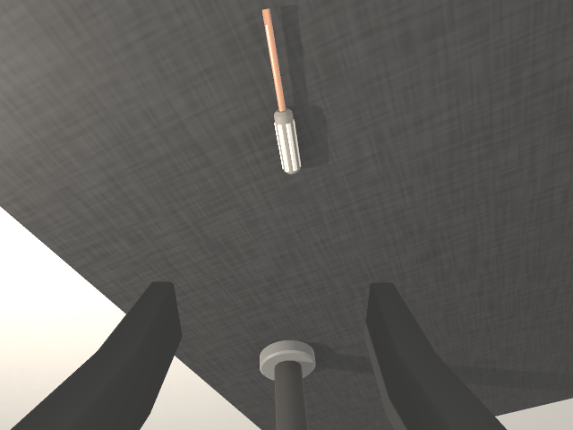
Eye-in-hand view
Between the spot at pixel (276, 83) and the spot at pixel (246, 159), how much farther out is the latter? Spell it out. Five centimetres.
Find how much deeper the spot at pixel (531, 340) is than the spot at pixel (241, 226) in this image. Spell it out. Nineteen centimetres.
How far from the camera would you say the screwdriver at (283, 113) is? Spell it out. Twenty-nine centimetres.
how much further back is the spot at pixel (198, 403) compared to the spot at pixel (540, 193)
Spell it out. One hundred sixty-two centimetres.
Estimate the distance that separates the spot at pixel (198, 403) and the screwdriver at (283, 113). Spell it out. Two hundred eighteen centimetres.
